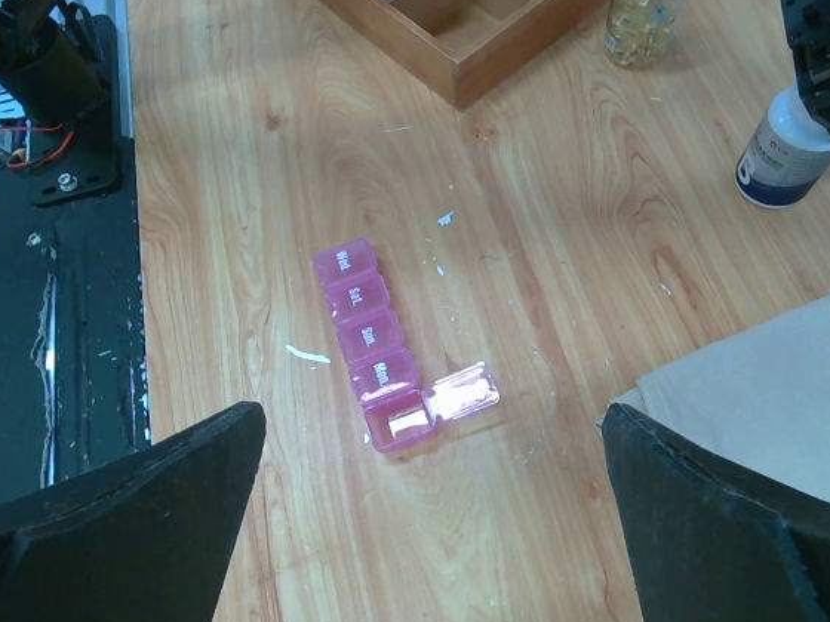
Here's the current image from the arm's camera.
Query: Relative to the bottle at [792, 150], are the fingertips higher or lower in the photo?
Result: The fingertips are lower in the photo.
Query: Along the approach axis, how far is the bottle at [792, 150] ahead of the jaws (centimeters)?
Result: The bottle at [792, 150] is 23.4 centimeters ahead.
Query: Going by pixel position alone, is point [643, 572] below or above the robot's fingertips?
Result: In the picture, point [643, 572] is below the robot's fingertips.
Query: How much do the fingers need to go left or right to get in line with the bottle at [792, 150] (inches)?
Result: I'd say 8.3 inches to the right.
